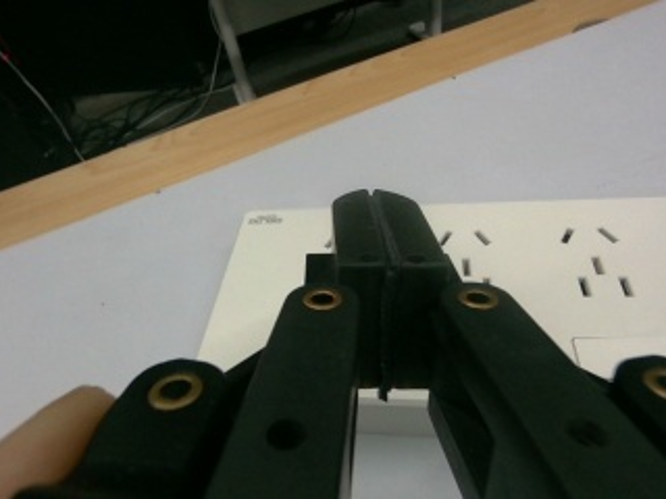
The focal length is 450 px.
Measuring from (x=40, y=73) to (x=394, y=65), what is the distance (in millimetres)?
1738

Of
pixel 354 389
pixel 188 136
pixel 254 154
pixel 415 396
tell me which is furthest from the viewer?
pixel 188 136

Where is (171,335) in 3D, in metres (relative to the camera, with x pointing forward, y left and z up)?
(0.193, 0.069, -0.037)

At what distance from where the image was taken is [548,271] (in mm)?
156

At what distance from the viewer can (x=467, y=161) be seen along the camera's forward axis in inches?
9.36

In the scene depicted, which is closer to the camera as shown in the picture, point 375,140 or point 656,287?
point 656,287

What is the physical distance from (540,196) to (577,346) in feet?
0.318

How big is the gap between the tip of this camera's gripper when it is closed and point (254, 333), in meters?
0.065

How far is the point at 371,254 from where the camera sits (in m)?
0.089

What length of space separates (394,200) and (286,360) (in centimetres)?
6.6

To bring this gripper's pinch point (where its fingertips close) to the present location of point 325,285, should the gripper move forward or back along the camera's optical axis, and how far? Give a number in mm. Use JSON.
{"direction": "back", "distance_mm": 29}

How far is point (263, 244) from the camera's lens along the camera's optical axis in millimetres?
188

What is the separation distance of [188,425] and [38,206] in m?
0.312

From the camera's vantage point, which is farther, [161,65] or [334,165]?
[161,65]

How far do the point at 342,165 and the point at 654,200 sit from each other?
0.481 ft

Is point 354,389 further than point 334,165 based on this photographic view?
No

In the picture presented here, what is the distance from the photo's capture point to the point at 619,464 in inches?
1.83

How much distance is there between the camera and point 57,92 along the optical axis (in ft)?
5.444

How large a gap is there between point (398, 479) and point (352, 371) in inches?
3.88

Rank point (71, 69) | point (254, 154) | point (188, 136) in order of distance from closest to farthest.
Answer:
point (254, 154) → point (188, 136) → point (71, 69)

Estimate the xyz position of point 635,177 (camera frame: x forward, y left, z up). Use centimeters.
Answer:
(21.1, -14.4, 3.4)

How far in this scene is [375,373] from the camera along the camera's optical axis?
0.092 m

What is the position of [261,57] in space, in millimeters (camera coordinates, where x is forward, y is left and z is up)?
(1816, 290, 778)

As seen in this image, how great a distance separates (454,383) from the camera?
0.250 ft

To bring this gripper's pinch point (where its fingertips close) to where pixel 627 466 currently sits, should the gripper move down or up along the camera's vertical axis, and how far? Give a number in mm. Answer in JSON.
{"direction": "down", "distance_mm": 16}

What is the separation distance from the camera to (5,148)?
1198mm

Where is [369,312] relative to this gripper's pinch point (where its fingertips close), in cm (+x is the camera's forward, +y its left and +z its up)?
(-2.5, 0.5, -0.6)
